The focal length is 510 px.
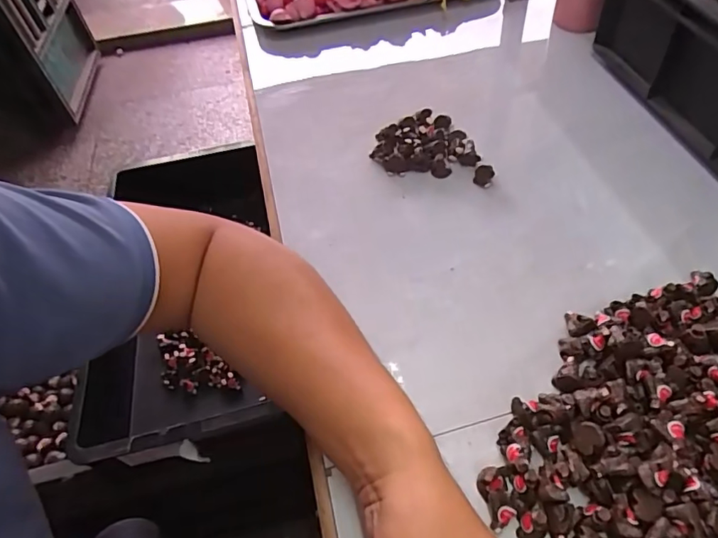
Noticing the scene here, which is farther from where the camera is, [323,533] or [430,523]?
[323,533]

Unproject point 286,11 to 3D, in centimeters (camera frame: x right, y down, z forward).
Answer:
(-8.9, -32.8, 65.7)

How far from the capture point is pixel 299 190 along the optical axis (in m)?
0.509

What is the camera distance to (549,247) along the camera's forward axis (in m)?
0.431

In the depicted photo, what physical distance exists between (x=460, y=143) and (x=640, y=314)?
0.769ft

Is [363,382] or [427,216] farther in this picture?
[427,216]

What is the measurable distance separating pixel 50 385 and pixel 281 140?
57.1cm

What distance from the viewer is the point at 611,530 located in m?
0.290

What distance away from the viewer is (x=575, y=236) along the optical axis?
43.2cm

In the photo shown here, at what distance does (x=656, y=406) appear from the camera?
323 mm

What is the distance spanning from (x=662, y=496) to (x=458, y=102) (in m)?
0.586

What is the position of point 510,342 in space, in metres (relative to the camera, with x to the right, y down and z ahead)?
(0.119, 0.057, 0.389)

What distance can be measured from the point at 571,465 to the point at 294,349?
18.8cm

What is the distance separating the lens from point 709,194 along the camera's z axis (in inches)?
16.85

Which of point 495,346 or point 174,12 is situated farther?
point 174,12

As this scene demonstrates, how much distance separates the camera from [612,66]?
0.547 metres

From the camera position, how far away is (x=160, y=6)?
242.1 cm

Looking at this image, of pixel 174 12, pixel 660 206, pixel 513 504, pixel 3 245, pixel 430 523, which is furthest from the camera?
pixel 174 12

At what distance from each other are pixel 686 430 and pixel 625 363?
0.176 feet

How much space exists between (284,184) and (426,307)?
20.1 centimetres

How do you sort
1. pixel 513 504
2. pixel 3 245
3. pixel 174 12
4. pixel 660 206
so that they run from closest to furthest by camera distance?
pixel 3 245
pixel 513 504
pixel 660 206
pixel 174 12

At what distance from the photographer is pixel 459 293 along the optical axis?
42.2cm

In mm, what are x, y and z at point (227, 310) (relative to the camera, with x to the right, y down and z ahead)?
(-87, 28, 357)
